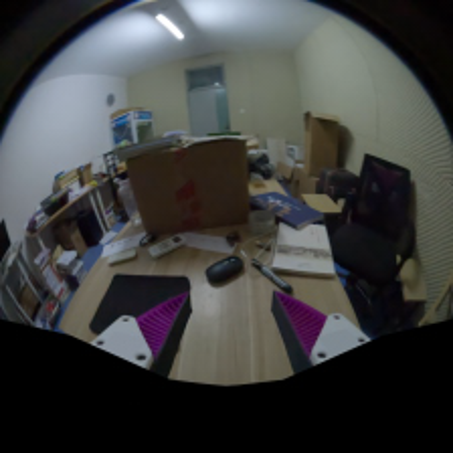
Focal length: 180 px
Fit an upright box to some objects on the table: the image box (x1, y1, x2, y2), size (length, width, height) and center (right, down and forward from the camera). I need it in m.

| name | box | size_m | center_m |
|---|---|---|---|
| black computer mouse | [206, 257, 243, 283] | [0.098, 0.043, 0.032] | [-0.002, 0.113, 0.444] |
| black marker pen | [251, 259, 293, 293] | [0.143, 0.020, 0.016] | [0.109, 0.126, 0.421] |

